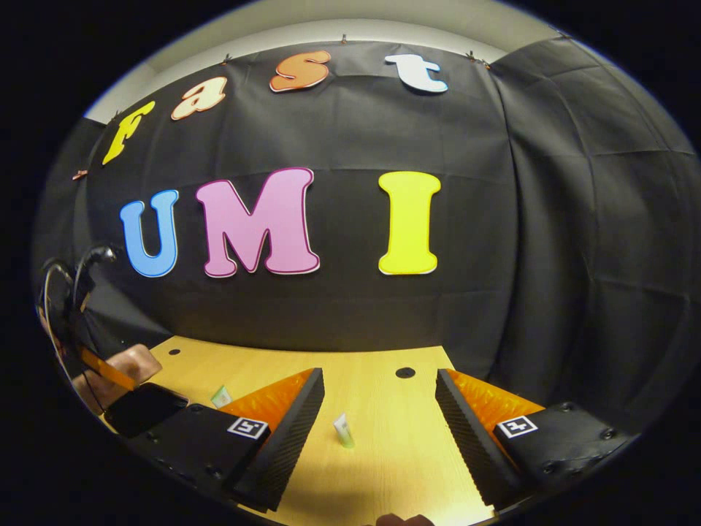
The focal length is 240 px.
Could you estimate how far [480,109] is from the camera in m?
0.52

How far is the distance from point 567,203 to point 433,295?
503mm

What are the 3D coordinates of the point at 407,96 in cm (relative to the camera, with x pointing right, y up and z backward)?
(15.0, 57.0, -51.3)

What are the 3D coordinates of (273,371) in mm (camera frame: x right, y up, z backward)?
(-232, -351, -582)

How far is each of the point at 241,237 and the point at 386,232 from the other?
1.246 feet

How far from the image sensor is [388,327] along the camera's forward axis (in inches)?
25.27

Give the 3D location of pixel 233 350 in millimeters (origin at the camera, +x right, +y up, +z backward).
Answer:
(-419, -338, -689)

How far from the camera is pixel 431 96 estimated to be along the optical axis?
512 mm

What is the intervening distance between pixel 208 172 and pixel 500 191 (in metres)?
0.86

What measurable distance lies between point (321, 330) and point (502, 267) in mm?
590

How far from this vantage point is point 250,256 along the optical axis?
57.8 centimetres

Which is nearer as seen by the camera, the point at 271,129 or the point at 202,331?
the point at 271,129

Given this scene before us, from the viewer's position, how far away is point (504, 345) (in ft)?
2.03

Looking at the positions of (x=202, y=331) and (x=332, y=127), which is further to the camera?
(x=202, y=331)

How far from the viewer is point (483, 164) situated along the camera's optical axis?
0.55m

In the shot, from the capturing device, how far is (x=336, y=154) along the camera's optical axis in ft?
1.76

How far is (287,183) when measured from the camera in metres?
0.54

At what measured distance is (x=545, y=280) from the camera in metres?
0.49

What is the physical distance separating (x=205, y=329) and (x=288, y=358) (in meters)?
0.33

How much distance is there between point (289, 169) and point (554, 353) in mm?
948
